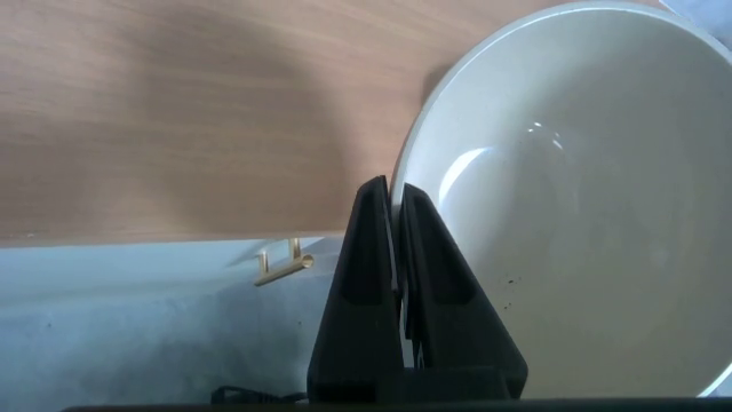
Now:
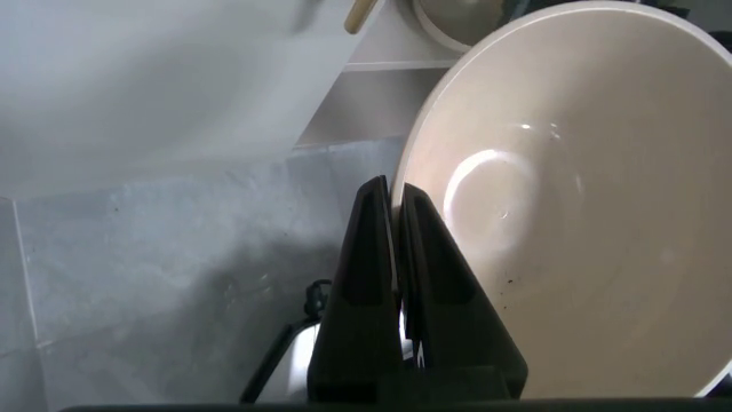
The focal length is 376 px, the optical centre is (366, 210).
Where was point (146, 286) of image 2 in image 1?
[57, 387]
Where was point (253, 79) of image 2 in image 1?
[188, 274]
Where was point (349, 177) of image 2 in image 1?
[266, 297]
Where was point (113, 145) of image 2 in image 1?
[69, 293]
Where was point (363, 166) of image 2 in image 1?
[279, 288]
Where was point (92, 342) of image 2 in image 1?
out of view
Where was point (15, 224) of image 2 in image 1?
out of view
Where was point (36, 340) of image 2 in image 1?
out of view
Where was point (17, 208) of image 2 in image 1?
out of view
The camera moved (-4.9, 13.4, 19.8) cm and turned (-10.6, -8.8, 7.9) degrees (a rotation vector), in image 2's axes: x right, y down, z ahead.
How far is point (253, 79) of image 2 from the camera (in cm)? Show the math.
In image 1: (188, 274)
Lens distortion: small
With the camera's turn undone = (188, 274) rotated by (10.6, 8.8, -7.9) degrees = (262, 221)
Shift in y = 221 − 79 = 142 px
Pixels from centre = 221 − 210 = 11 px
Depth = (focal length × move down − pixels from centre × move ahead) ÷ shift = (376 × 13.4 − 11 × 19.8) ÷ 142 = (5038.4 − 217.8) ÷ 142 = 4820.6 ÷ 142 = 33.9 cm
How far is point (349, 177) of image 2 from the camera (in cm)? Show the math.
In image 1: (266, 297)
Lens distortion: small
With the camera's turn undone = (266, 297) rotated by (10.6, 8.8, -7.9) degrees = (335, 233)
Shift in y = 233 − 177 = 56 px
Pixels from centre = 233 − 210 = 23 px
Depth = (focal length × move down − pixels from centre × move ahead) ÷ shift = (376 × 13.4 − 23 × 19.8) ÷ 56 = (5038.4 − 455.4) ÷ 56 = 4583 ÷ 56 = 81.8 cm
